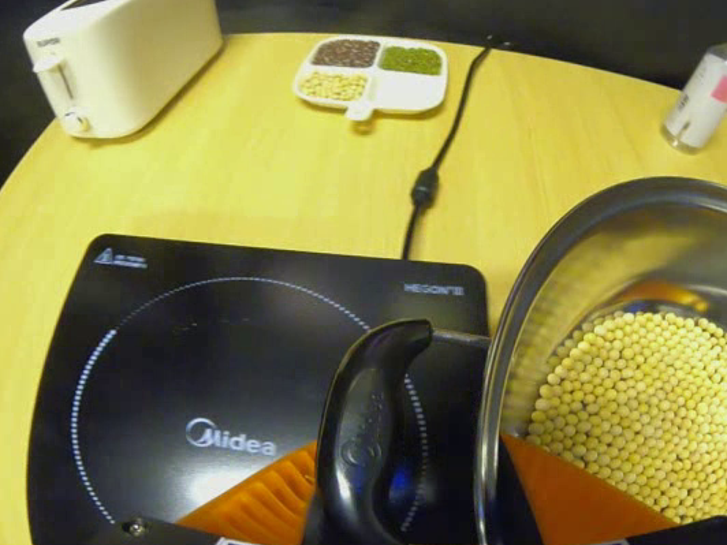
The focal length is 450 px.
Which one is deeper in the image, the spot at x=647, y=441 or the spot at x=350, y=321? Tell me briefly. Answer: I think the spot at x=350, y=321.
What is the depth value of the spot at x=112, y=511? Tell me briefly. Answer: Somewhere near 17.3 centimetres.
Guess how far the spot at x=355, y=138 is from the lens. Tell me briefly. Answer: Somewhere near 39.2 centimetres.
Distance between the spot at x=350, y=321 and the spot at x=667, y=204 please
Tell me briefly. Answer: Somewhere around 17.3 centimetres.
